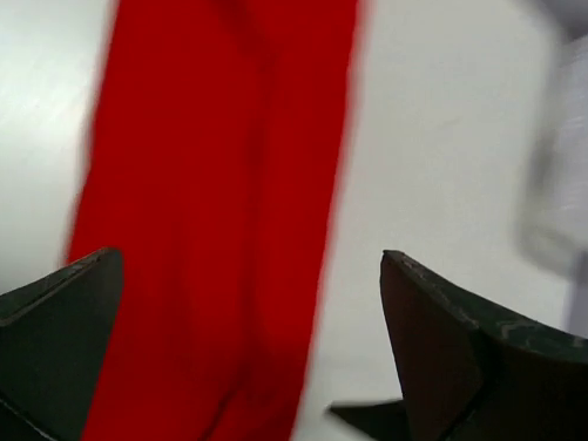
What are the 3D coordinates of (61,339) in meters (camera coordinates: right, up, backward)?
(-0.054, -0.028, -0.105)

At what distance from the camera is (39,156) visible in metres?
0.289

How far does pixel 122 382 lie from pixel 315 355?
7.32 inches

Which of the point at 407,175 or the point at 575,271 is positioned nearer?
the point at 407,175

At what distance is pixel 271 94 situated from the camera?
15.20 inches

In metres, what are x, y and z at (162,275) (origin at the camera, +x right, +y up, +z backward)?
(-0.099, -0.041, -0.342)

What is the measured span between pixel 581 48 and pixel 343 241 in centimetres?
49.5

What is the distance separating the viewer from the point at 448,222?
558 millimetres

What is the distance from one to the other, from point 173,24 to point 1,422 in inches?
12.27

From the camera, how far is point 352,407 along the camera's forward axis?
346 mm

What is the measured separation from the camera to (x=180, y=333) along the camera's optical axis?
35.5 centimetres

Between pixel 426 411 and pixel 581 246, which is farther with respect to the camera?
pixel 581 246

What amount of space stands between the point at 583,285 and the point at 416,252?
0.440 meters

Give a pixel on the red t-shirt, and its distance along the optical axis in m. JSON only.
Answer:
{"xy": [217, 156], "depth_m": 0.360}

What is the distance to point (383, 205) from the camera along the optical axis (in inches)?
19.19

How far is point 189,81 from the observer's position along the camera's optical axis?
1.120ft

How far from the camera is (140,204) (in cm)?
32.7

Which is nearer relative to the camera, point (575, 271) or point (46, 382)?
point (46, 382)
